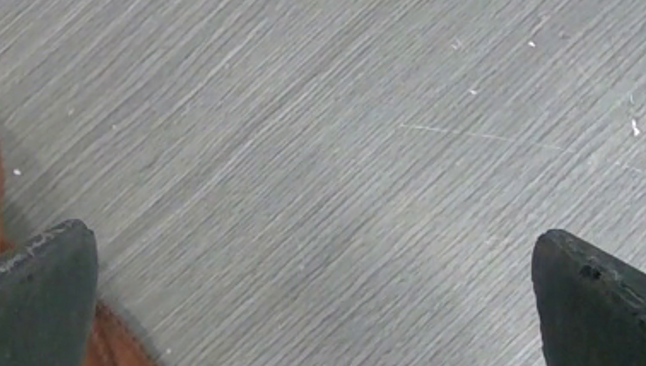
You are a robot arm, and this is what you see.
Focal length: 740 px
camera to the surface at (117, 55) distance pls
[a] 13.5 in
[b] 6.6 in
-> [a]
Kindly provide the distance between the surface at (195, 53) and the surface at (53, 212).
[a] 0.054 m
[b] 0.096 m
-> [b]
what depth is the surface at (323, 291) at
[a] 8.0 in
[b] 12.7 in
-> [b]
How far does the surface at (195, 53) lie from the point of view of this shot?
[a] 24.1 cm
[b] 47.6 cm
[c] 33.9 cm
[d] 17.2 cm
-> [c]
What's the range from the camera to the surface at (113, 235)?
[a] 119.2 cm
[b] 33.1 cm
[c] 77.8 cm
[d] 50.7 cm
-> [b]
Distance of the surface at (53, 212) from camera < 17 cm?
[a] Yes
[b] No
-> [b]
